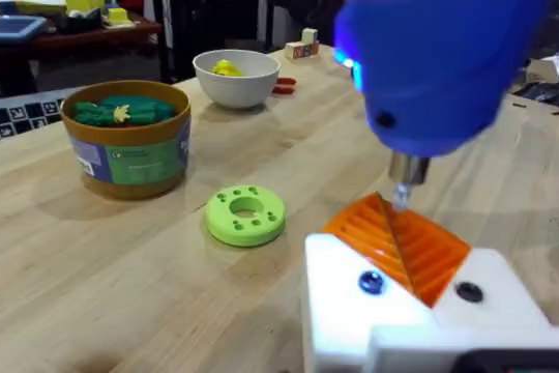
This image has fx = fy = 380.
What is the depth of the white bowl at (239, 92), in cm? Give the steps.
True size ~ 12.9 cm
Edges: (199, 79), (276, 79)
Apparent size = 276 - 199 = 77 px
Distance = focal length * true size / apparent size = 380 * 12.9 / 77 = 63.7 cm
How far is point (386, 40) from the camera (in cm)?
9.4
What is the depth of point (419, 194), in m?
0.50
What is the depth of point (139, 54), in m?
3.56
